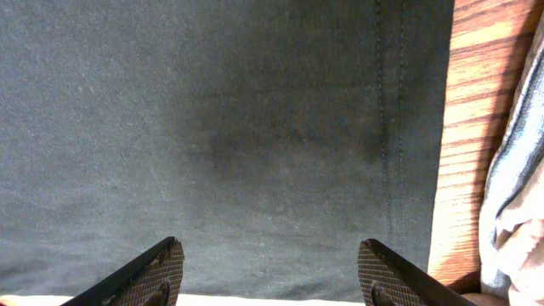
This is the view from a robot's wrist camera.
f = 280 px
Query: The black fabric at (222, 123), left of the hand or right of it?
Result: Left
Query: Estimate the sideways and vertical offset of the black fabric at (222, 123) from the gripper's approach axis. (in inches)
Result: 0.7 in left, then 1.4 in up
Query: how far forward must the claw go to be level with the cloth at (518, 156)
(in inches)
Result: 0.3 in
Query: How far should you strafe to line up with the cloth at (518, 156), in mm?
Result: 80 mm right
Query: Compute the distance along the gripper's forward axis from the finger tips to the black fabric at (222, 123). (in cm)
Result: 3.3 cm
